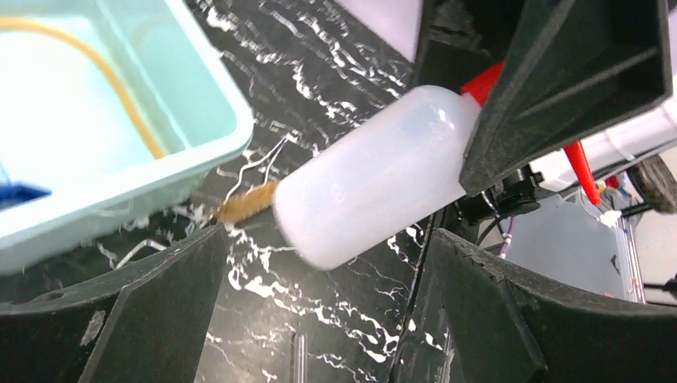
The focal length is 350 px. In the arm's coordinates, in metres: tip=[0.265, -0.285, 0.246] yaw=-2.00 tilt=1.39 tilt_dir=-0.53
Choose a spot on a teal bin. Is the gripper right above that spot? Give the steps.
Teal bin: at (73, 149)
Spot straight below the gripper: (295, 257)
Error right in the picture ≈ -0.150 m
Error up in the picture ≈ 0.136 m
Picture right, in the arm's axes = (cos(yaw), sin(yaw)) = (cos(-2.00), sin(-2.00)) = (-0.416, -0.909)
Picture up, in the arm's axes = (-sin(yaw), cos(yaw)) = (0.909, -0.416)
Move = error right * picture right + error up * picture up = -0.150 * (-0.416, -0.909) + 0.136 * (0.909, -0.416) = (0.186, 0.080) m
Goal = tip + move = (0.265, -0.285) + (0.186, 0.080) = (0.451, -0.205) m
Distance to move = sqrt(0.186^2 + 0.080^2) = 0.202 m
Lined up (within 0.02 m)? 0.202 >= 0.02, so no
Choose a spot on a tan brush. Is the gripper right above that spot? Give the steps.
Tan brush: at (245, 203)
Spot straight below the gripper: (295, 257)
Error right in the picture ≈ 0.013 m (measured parallel to the ground, though from here the point appears left of the landing spot)
Error up in the picture ≈ 0.108 m
Picture right, in the arm's axes = (cos(yaw), sin(yaw)) = (cos(-2.00), sin(-2.00)) = (-0.416, -0.909)
Picture up, in the arm's axes = (-sin(yaw), cos(yaw)) = (0.909, -0.416)
Move = error right * picture right + error up * picture up = 0.013 * (-0.416, -0.909) + 0.108 * (0.909, -0.416) = (0.093, -0.057) m
Goal = tip + move = (0.265, -0.285) + (0.093, -0.057) = (0.358, -0.342) m
Distance to move = sqrt(0.093^2 + (-0.057)^2) = 0.109 m
Lined up (within 0.02 m)? 0.109 >= 0.02, so no
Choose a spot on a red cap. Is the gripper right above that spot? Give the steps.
Red cap: at (481, 85)
Spot straight below the gripper: (295, 257)
Error right in the picture ≈ 0.052 m
Error up in the picture ≈ 0.064 m
Picture right, in the arm's axes = (cos(yaw), sin(yaw)) = (cos(-2.00), sin(-2.00)) = (-0.416, -0.909)
Picture up, in the arm's axes = (-sin(yaw), cos(yaw)) = (0.909, -0.416)
Move = error right * picture right + error up * picture up = 0.052 * (-0.416, -0.909) + 0.064 * (0.909, -0.416) = (0.037, -0.074) m
Goal = tip + move = (0.265, -0.285) + (0.037, -0.074) = (0.302, -0.359) m
Distance to move = sqrt(0.037^2 + (-0.074)^2) = 0.083 m
Lined up (within 0.02 m)? 0.083 >= 0.02, so no
